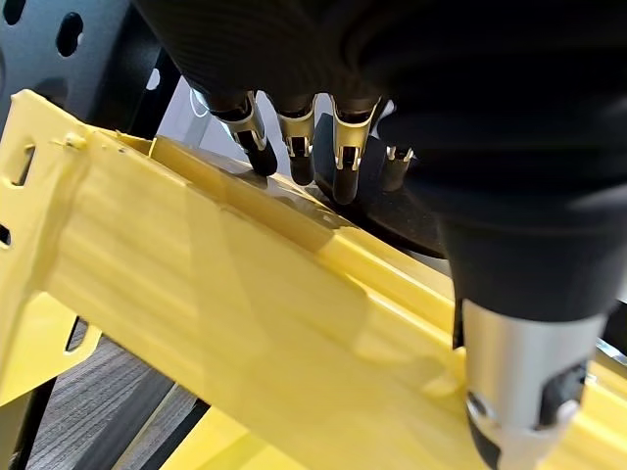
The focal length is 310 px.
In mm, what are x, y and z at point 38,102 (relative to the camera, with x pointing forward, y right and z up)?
(79, -73, 39)

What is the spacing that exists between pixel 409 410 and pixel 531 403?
2.6 centimetres

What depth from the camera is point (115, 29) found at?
0.080 metres

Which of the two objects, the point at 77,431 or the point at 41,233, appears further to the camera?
the point at 77,431

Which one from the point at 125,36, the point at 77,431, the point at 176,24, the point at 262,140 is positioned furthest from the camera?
the point at 77,431

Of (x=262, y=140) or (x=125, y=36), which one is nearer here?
(x=125, y=36)

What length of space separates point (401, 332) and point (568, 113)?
5.2 cm

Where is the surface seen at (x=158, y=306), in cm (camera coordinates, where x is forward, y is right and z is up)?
(8.2, -4.3, -1.5)

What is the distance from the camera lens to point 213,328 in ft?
0.264

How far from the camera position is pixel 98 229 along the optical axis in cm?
8.3

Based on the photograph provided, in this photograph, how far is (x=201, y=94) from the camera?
0.296 ft

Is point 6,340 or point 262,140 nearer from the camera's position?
point 6,340

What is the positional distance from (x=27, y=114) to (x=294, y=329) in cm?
9.0

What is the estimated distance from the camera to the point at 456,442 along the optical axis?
0.240ft

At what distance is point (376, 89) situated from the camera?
0.062m

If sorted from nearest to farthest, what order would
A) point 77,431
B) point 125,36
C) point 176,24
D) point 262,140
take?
point 176,24
point 125,36
point 262,140
point 77,431

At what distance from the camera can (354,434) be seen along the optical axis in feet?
0.254

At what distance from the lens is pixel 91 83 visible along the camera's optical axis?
0.083m

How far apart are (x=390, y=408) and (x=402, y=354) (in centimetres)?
1.4

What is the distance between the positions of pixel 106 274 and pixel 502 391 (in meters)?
0.100

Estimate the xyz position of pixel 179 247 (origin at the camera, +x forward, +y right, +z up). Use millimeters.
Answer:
(80, -36, 1)

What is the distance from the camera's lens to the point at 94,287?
0.278 ft

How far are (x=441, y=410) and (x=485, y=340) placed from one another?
2.4cm
